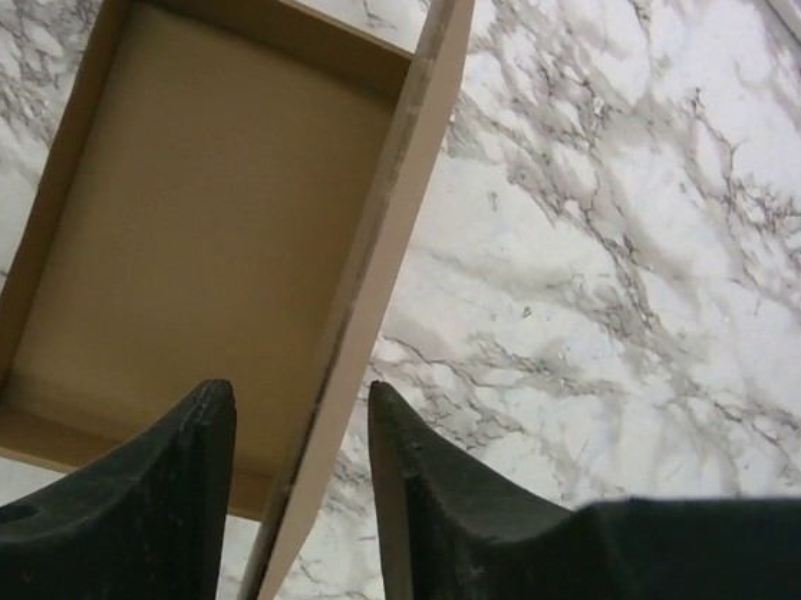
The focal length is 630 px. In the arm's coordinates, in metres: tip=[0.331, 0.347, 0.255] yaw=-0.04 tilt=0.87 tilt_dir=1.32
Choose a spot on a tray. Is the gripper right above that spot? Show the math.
Tray: at (197, 224)
Where the gripper would land: (222, 334)
Gap right in the image ≈ -0.014 m
Gap up in the image ≈ 0.066 m
Image right, in the arm's axes = (cos(yaw), sin(yaw)) = (cos(-0.04), sin(-0.04)) = (0.999, -0.040)
Image up, in the arm's axes = (-sin(yaw), cos(yaw)) = (0.040, 0.999)
Move = gap right × image right + gap up × image up = -0.014 × (0.999, -0.040) + 0.066 × (0.040, 0.999) = (-0.011, 0.066) m
New position = tip + move = (0.331, 0.347) + (-0.011, 0.066) = (0.320, 0.413) m
Distance to move = √((-0.011)² + 0.066²) = 0.067 m
Lined up (within 0.02 m)? 0.067 ≥ 0.02, so no
